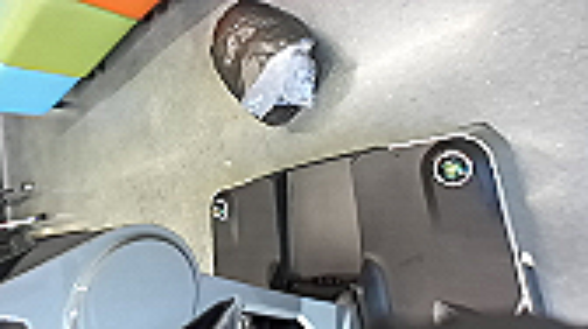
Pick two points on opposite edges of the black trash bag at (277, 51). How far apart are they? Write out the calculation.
True span ≈ 24.9 cm
Endpoints: (230, 84), (308, 31)
Apparent span = √((308 - 230)² + (84 - 31)²) = 94 px
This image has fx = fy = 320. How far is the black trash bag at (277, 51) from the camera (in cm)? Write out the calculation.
Depth = focal length · true span / apparent span = 320 · 24.9 / 94 = 84.8 cm
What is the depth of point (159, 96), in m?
1.415
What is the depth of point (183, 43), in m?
1.306
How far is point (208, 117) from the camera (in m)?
1.233
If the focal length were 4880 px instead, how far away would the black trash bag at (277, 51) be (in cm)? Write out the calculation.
Depth = focal length · true span / apparent span = 4880 · 24.9 / 94 = 1292.7 cm
